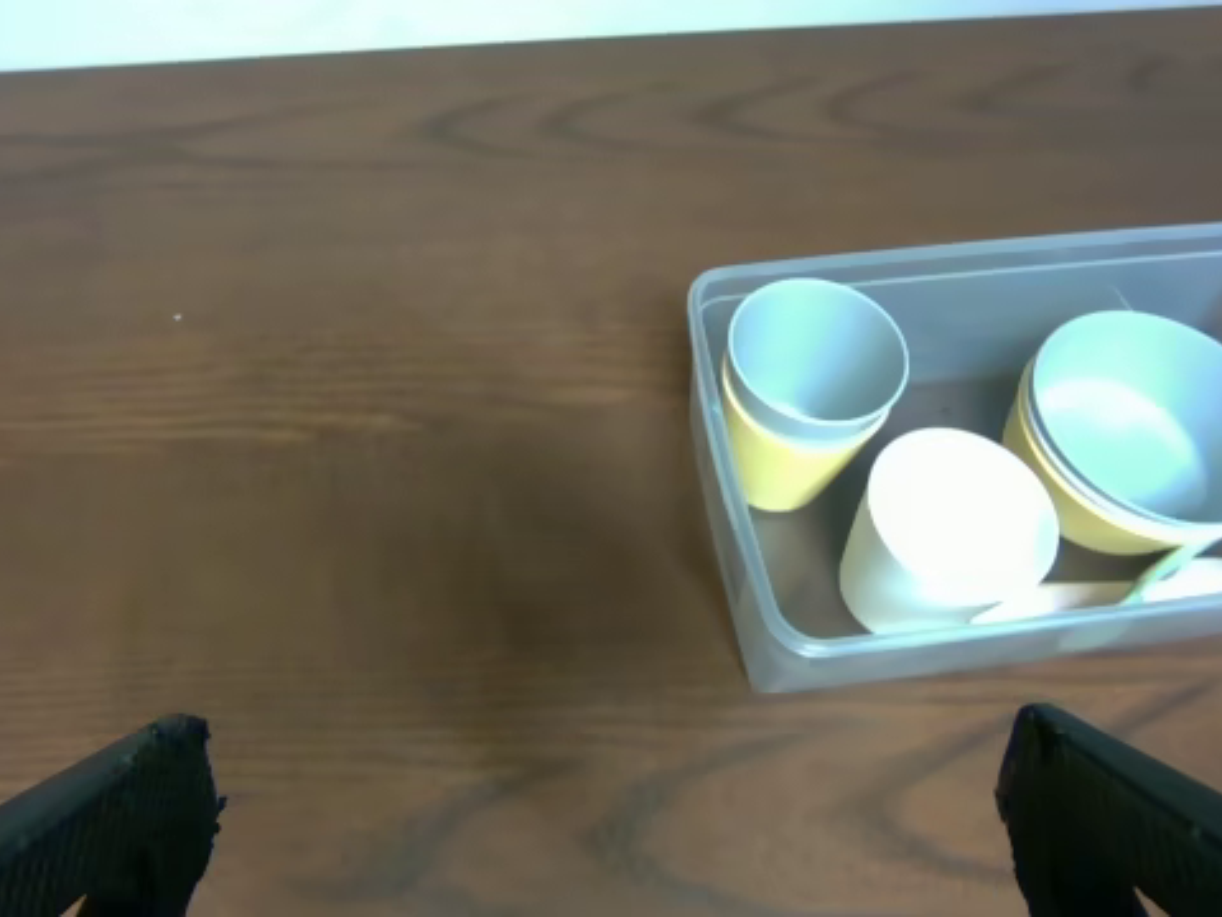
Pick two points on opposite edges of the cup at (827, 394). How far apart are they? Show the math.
Real span ≈ 7.2 cm
Edge pixels: (724, 394), (899, 394)
Span in pixels = 899 - 724 = 175 px
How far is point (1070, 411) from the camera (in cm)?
42.7
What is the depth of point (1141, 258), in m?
0.402
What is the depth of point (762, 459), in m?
0.366
